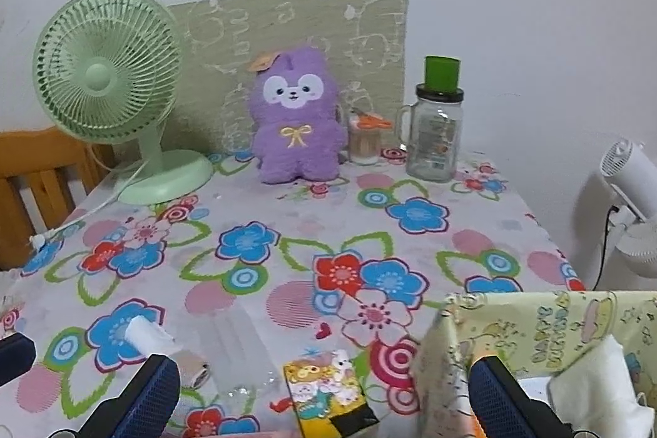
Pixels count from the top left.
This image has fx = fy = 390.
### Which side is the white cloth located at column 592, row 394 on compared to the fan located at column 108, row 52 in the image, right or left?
Right.

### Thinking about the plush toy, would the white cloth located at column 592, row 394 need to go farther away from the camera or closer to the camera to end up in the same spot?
Farther.

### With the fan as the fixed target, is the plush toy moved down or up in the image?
Up.

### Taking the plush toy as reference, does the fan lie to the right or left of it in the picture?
Left.

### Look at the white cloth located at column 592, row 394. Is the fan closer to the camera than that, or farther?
Farther.

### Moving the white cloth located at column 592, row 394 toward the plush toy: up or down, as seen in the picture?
Up.

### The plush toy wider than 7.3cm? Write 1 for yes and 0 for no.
1

